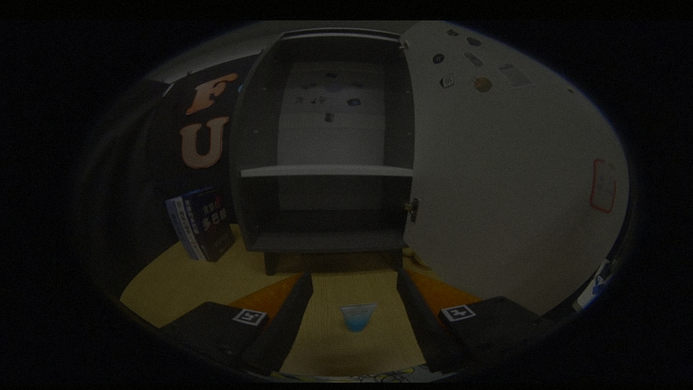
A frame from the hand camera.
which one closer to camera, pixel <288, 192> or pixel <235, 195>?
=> Pixel <235, 195>.
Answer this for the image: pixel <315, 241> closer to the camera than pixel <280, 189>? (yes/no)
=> Yes.
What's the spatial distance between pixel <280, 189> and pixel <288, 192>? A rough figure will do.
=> 3 centimetres.
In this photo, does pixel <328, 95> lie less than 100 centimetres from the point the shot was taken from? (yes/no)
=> Yes.
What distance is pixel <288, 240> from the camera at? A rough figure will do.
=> 43 centimetres.
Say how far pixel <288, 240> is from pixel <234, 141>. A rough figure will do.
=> 28 centimetres.
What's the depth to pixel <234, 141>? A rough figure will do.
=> 32 centimetres.
